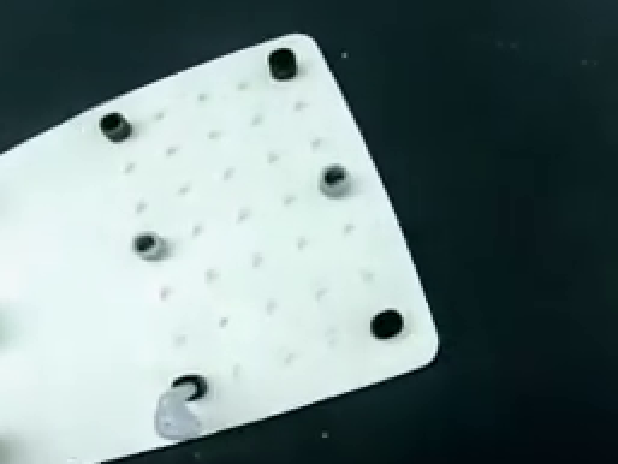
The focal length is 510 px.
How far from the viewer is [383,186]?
0.220 m

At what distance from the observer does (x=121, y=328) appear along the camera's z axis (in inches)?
7.79

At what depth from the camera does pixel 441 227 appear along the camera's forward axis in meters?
0.215

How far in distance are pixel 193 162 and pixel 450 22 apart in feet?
0.496

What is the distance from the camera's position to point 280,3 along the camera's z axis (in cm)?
24.7

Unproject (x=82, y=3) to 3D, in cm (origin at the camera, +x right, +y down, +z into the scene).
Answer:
(-12.0, -14.0, 25.4)

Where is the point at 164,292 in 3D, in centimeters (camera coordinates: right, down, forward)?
(-5.9, 2.4, 20.2)

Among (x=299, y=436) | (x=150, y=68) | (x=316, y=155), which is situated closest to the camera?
(x=299, y=436)

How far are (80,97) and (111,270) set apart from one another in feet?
0.324

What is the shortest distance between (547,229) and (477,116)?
0.060 meters

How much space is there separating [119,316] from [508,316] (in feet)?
0.545

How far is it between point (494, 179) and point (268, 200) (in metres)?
0.103

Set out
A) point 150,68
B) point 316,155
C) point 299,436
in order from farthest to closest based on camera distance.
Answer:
point 150,68, point 316,155, point 299,436

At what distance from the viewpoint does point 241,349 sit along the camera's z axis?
7.69 inches

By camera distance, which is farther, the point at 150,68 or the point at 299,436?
the point at 150,68

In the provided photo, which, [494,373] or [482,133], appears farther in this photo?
[482,133]

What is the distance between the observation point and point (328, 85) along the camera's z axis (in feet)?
0.738

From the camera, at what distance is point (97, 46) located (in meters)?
0.245

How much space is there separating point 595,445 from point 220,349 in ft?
0.576

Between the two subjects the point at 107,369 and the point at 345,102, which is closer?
the point at 107,369

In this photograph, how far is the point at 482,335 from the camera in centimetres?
20.3

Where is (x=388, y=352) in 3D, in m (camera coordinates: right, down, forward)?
(0.032, 0.046, 0.195)

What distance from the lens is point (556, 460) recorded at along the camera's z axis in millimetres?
189
